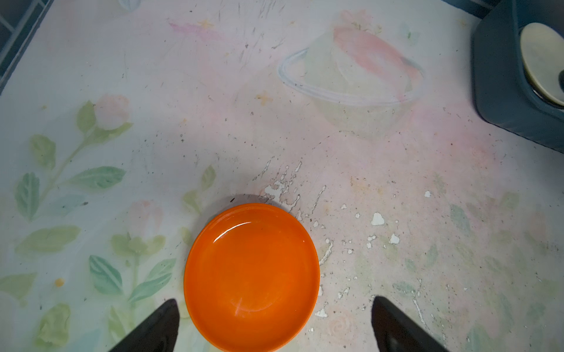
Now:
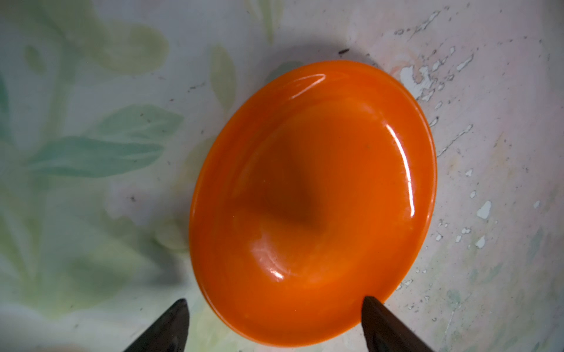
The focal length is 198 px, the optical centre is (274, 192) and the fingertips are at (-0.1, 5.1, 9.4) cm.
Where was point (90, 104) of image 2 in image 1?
[144, 269]
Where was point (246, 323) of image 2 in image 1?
[227, 344]
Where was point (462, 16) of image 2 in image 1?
[283, 154]
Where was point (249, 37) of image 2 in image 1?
[192, 218]
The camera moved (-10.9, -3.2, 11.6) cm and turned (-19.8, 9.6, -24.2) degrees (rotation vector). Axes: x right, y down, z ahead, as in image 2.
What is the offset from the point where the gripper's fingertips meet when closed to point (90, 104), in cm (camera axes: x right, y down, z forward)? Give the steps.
In image 1: (144, 269)
Lens distortion: small, but non-square pixels can throw off triangulation
Depth by eye ≈ 7.7 cm
Right of the camera ≈ -7.2 cm
Down from the camera ≈ -3.2 cm
From the fingertips = (right, down, depth) − fingertips = (-7.2, -3.2, 7.7) − (-0.1, 5.1, 9.4) = (-7.1, -8.3, -1.7) cm
Between the fingers? no
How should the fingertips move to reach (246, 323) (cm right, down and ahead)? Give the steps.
In image 1: (227, 344)
Lens distortion: small, but non-square pixels can throw off triangulation
Depth by eye ≈ 10.6 cm
Right of the camera ≈ -1.5 cm
Down from the camera ≈ 6.6 cm
From the fingertips = (right, down, depth) − fingertips = (-1.5, 6.6, 10.6) − (-0.1, 5.1, 9.4) = (-1.4, 1.5, 1.2) cm
Between the fingers? no
